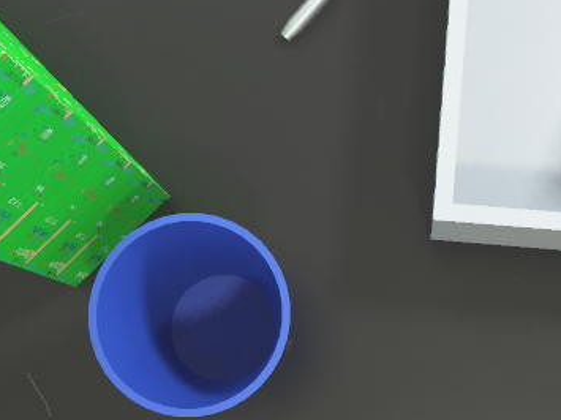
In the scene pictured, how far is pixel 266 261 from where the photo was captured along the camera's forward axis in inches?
22.76

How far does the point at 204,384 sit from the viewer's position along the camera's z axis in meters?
0.66

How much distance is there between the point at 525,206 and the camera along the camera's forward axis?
68.2cm

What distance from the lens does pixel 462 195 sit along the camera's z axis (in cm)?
68.5

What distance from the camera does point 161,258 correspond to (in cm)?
62.4

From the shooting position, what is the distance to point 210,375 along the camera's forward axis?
68.3 cm

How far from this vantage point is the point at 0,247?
1.818 feet

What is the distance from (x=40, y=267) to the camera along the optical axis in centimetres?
62.0
